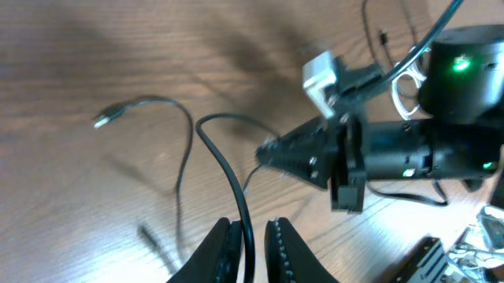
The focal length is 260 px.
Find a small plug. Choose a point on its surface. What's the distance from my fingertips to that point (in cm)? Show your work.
Where the fingertips would meet: at (251, 232), depth ≈ 9.5 cm
Small plug: at (114, 110), depth ≈ 27.0 cm
Forward = object depth - fingertip depth = 27.0 - 9.5 = 17.5 cm
Right of the fingertips ≈ -14.7 cm
Down from the fingertips ≈ -6.7 cm
Distance = √(forward² + right² + down²) = √(17.5² + (-14.7)² + (-6.7)²) = 23.8 cm
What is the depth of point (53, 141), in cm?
24.0
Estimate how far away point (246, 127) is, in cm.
34.9
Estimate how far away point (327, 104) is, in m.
0.191
